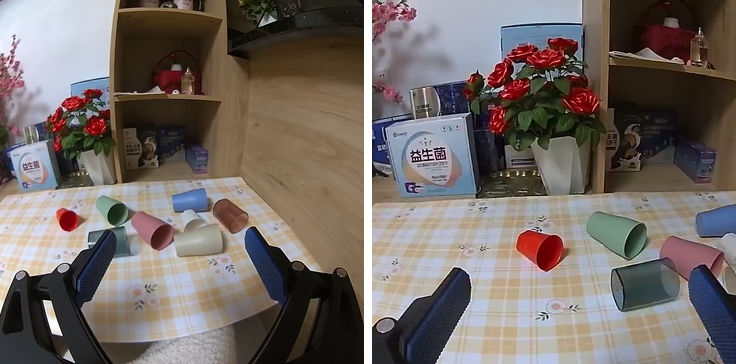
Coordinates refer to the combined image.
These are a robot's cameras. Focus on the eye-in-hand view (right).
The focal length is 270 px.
Quick question, how long is the small red cup at pixel (x=540, y=249)? Give it in mm.
87 mm.

Test: the green cup at pixel (x=616, y=239) width greater than 90 mm? Answer yes or no.
No.

100 mm of clearance, enough for the small red cup at pixel (x=540, y=249)? Answer yes or no.
Yes.

Determine the length of the green cup at pixel (x=616, y=239). Give it in mm.
124 mm.

How far is the blue cup at pixel (x=719, y=220) from me, looking through this camera? Give it in mm.
524 mm.

what depth is the small red cup at pixel (x=540, y=249) at
Give it in mm.
478 mm.

Tell me the distance between the blue cup at pixel (x=719, y=220) and the small red cup at pixel (x=540, y=249). Give it in mm.
377 mm.

